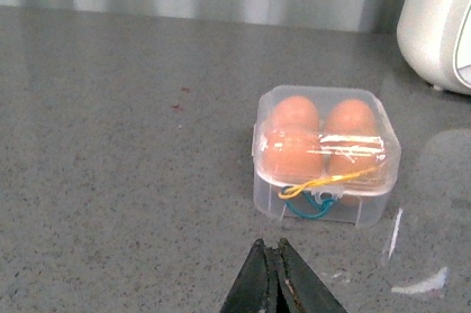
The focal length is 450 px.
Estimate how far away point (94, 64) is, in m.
0.564
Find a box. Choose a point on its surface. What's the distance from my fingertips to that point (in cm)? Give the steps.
Where the fingertips would meet: pixel (263, 256), depth ~ 10.2 cm
Box: pixel (326, 146), depth ~ 30.7 cm
Forward = object depth - fingertip depth = 30.7 - 10.2 = 20.5 cm
Right of the fingertips ~ 6.1 cm
Down from the fingertips ~ -3.2 cm
Distance = sqrt(forward**2 + right**2 + down**2) = sqrt(20.5**2 + 6.1**2 + (-3.2)**2) = 21.6 cm
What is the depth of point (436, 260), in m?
0.297
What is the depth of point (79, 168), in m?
0.367
